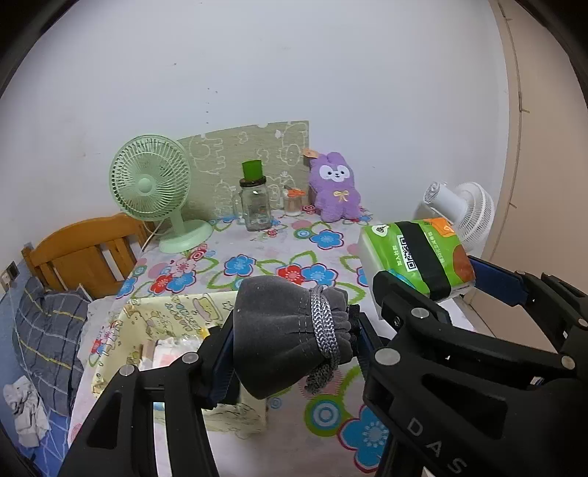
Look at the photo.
What distance separates the tissue pack located at (415, 257) from the purple plush rabbit located at (334, 186)?
About 520 mm.
How much distance separates the camera from the pale yellow cartoon-print fabric box located at (154, 315)?
About 274 mm.
farther from camera: the tissue pack located at (415, 257) or the green desk fan located at (154, 183)?
The green desk fan.
Where along the depth axis is the small jar located at (294, 202), counting from the camera?
About 650 mm.
Check which of the green lid located at (252, 170) and the grey drawstring pouch located at (283, 330) is farther from the camera.
The green lid.
